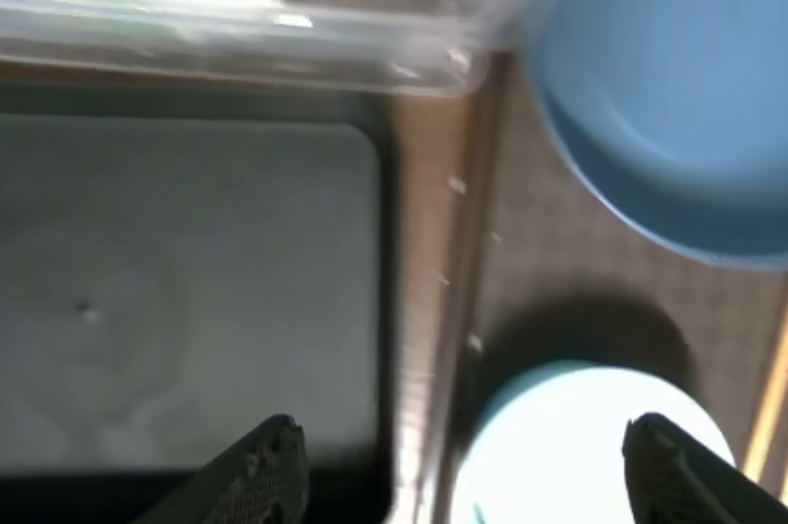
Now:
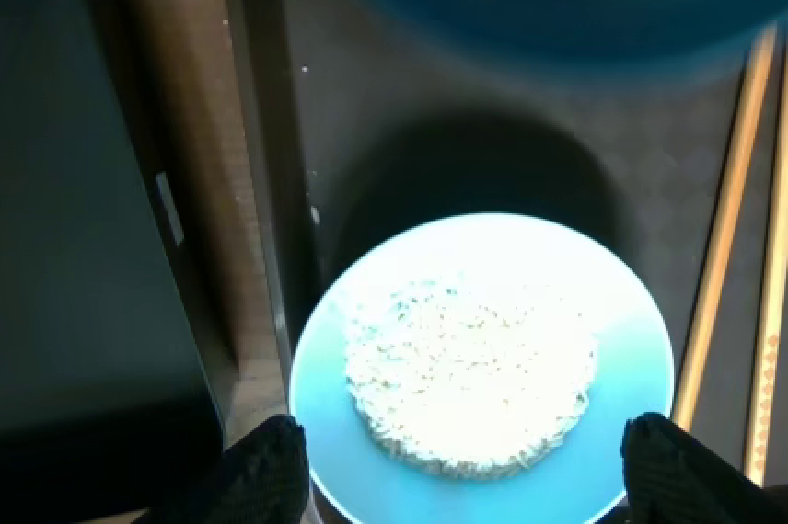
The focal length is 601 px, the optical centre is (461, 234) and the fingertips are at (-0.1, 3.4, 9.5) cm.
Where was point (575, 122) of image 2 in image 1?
[674, 310]
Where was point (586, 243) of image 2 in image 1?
[670, 390]
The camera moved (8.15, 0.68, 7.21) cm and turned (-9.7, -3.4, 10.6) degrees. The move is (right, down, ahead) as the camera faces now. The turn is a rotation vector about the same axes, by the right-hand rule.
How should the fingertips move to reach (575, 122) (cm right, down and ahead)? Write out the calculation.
In image 1: (674, 310)
Lens distortion: small
With the camera's turn undone = (674, 310) rotated by (9.7, 3.4, -10.6) degrees = (716, 164)
Disparity in x = 716 − 575 = 141 px
Pixels from centre = 716 − 461 = 255 px
Depth = (focal length × move right − pixels from centre × move ahead) / disparity = (601 × 8.15 − 255 × 7.21) / 141 = (4898.15 − 1838.55) / 141 = 3059.6 / 141 = 21.7 cm
Right of the camera = (x − centre x) × depth / focal length = (575 − 461) × 21.7 / 601 = 4.1 cm
Down from the camera = (y − centre y) × depth / focal length = (122 − 234) × 21.7 / 601 = -4.0 cm
Offset = (right, down, depth) − fingertips = (4.1, -4.0, 21.7) − (-0.1, 3.4, 9.5) = (4.2, -7.4, 12.2) cm
Between the fingers? no
